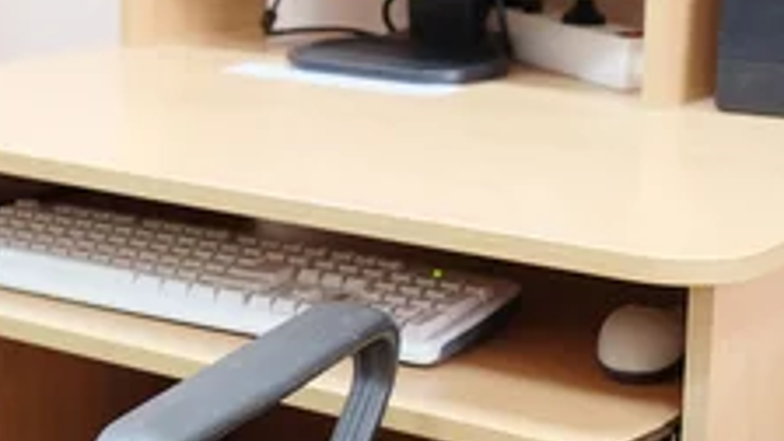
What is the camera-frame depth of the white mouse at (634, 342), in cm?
140.3
